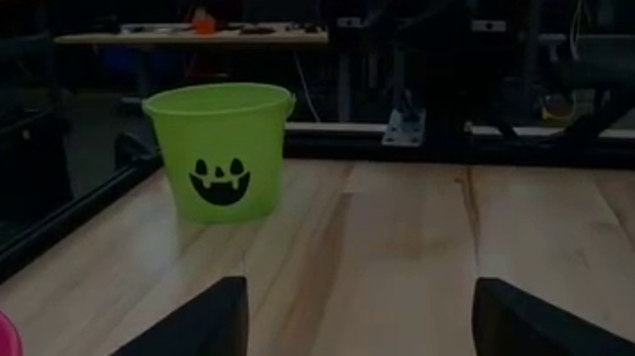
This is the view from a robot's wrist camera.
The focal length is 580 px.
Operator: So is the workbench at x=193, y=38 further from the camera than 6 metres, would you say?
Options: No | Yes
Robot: No
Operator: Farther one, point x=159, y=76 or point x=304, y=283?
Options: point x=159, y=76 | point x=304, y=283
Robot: point x=159, y=76
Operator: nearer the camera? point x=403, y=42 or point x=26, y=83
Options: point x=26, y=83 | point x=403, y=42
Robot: point x=403, y=42
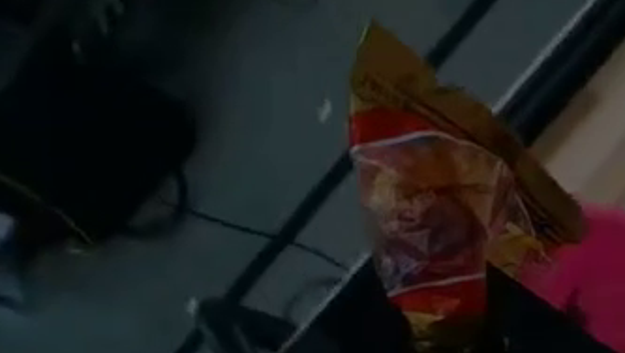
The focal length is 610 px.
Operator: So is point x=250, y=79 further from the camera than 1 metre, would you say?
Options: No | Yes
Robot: Yes
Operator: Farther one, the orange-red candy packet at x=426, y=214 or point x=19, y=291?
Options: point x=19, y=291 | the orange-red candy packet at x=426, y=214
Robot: point x=19, y=291
